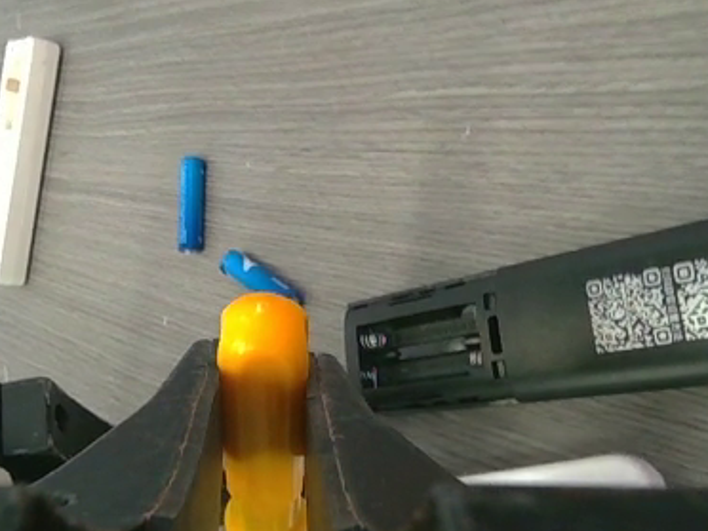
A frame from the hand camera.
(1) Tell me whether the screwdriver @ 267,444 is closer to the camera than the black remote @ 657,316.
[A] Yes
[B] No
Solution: A
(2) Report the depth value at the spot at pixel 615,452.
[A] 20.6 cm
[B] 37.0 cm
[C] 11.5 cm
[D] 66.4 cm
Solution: A
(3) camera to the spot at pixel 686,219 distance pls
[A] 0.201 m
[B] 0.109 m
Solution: A
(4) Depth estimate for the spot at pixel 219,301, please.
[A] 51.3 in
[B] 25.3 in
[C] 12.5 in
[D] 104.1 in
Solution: C
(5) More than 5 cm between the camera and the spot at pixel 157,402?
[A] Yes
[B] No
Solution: A
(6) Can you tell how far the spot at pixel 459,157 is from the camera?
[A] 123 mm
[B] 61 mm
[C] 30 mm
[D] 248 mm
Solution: D
